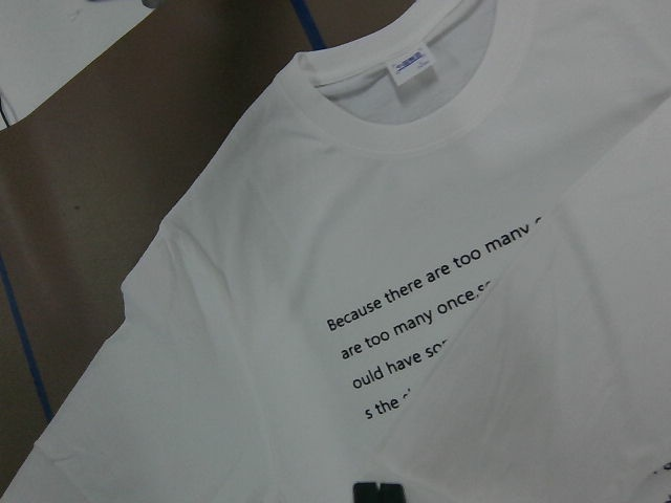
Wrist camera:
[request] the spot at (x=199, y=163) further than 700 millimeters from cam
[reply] No
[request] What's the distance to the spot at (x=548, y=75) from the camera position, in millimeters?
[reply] 312
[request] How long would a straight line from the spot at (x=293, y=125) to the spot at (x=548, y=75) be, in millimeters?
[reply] 184
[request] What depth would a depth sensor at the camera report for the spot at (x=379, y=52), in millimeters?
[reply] 354
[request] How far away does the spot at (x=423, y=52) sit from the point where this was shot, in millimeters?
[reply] 343
